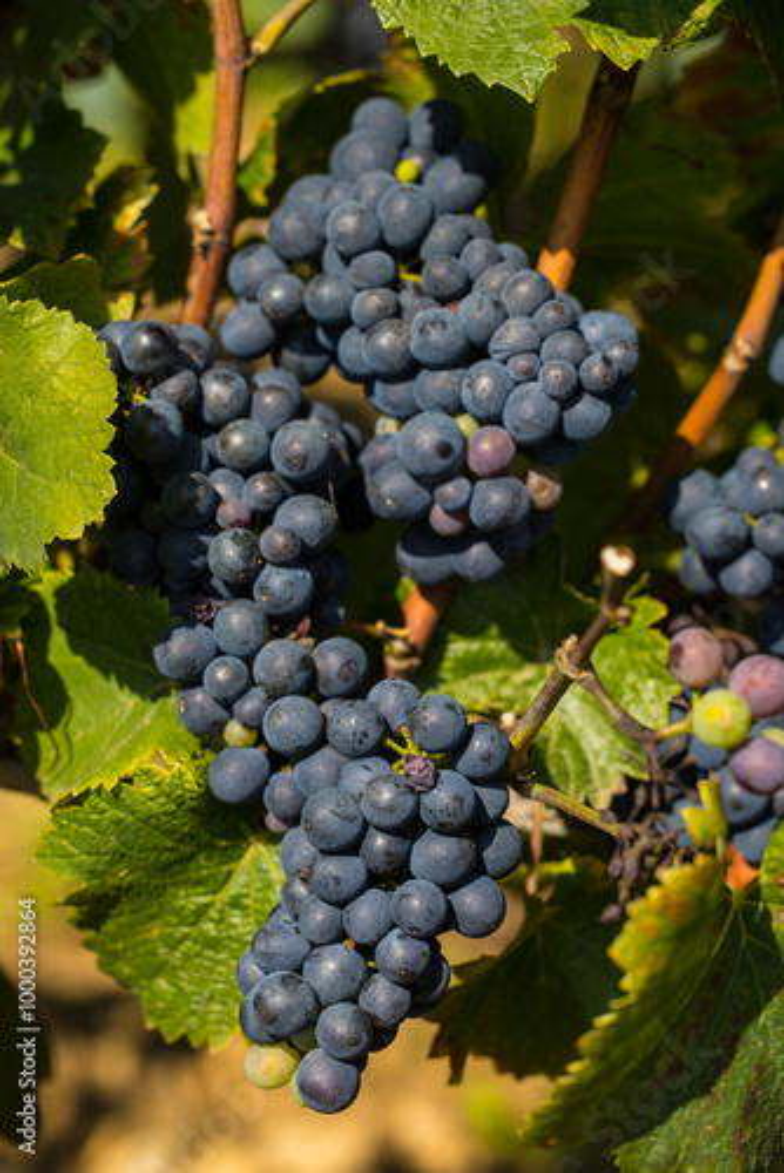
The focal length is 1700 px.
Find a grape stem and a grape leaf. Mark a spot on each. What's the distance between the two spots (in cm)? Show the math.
Grape stem: pixel (552, 268), depth ≈ 42.2 cm
Grape leaf: pixel (167, 892), depth ≈ 42.3 cm
Difference in the image plane ≈ 18.2 cm
Depth difference = 42.3 − 42.2 = 0.1 cm
Total distance = √(difference in the image plane² + depth difference²) = √(18.2² + 0.1²) = 18.2 cm
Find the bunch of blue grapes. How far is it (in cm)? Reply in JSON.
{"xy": [433, 338], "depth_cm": 39.0}
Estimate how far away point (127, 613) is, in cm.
43.2
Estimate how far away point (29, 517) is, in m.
0.377
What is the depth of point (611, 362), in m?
0.390
